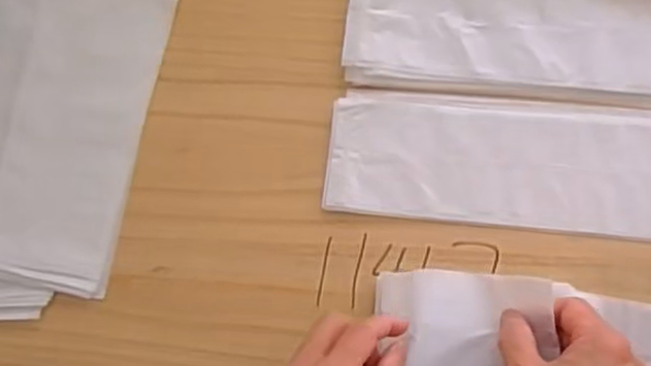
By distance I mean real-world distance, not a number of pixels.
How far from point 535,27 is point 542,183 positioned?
0.347 ft

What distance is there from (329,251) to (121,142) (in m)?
0.166

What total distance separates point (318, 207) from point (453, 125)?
10.7 centimetres

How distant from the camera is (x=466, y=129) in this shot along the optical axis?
520 millimetres

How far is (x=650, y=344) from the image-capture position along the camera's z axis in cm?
49.1

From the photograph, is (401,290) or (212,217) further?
(212,217)

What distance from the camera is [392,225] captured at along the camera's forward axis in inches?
20.32

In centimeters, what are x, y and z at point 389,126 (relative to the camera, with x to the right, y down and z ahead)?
(4.4, -3.7, 52.3)

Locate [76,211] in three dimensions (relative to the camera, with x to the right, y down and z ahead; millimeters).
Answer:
(-173, 21, 532)

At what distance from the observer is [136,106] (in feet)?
1.783

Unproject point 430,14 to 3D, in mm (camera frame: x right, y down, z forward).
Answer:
(72, -112, 533)

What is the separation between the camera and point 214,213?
531 mm

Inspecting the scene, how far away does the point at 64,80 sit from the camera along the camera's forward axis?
1.792ft

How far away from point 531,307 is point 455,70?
0.170 m

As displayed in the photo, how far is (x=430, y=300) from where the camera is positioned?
1.548ft

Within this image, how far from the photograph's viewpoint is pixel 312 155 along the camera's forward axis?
527 mm

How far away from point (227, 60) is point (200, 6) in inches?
1.68

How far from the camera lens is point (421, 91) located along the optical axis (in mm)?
523

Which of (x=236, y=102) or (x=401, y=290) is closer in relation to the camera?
(x=401, y=290)

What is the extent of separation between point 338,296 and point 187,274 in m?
0.106
